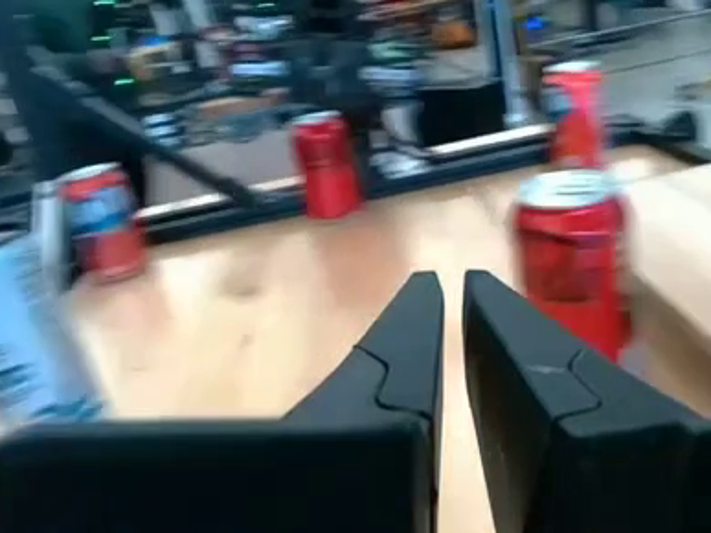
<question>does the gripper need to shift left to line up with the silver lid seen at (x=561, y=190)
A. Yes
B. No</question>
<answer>B</answer>
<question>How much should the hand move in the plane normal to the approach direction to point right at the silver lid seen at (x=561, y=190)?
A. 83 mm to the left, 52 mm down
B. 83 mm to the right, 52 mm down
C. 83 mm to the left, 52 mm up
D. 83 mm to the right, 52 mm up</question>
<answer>B</answer>
